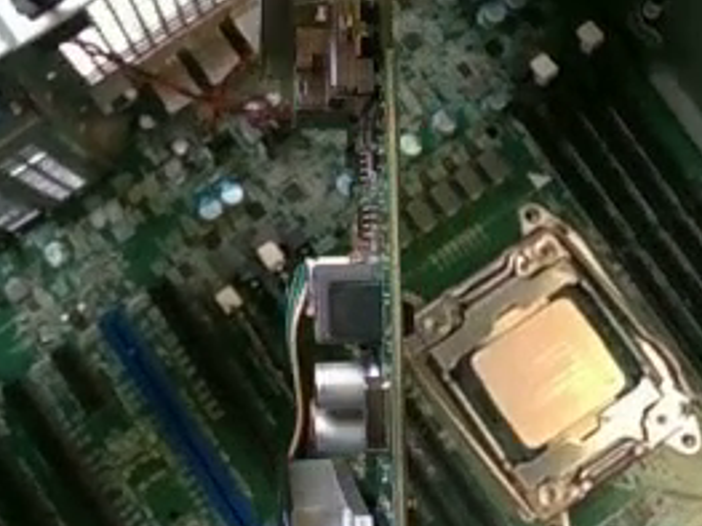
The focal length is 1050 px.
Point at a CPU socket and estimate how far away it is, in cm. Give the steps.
Location: (545, 372)
Endpoints: (473, 275), (618, 473)
Size in pixels = √((618 − 473)² + (473 − 275)²) = 245 px
Physical size ≈ 8.3 cm
Depth = focal length × physical size ÷ size in pixels = 1050 × 8.3 ÷ 245 = 35.6 cm
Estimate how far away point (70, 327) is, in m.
0.37
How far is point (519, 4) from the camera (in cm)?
37.7
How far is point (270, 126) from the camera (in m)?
0.38
